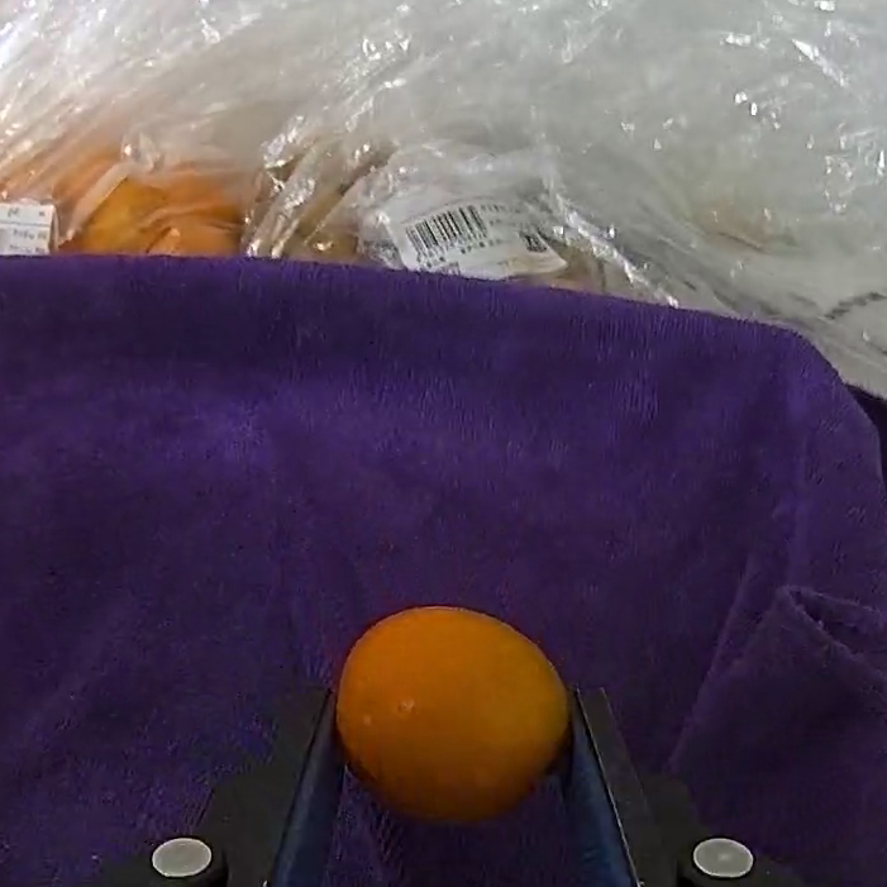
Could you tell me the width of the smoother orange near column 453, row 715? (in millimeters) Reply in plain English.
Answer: Measured across, the smoother orange near column 453, row 715 comes to 31 mm.
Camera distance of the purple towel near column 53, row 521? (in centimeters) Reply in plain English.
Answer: Seen from the camera, the purple towel near column 53, row 521 lies at a depth of 18.0 cm.
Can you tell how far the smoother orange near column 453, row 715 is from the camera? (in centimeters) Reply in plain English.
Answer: The estimated depth of the smoother orange near column 453, row 715 from the camera is 9.9 cm.
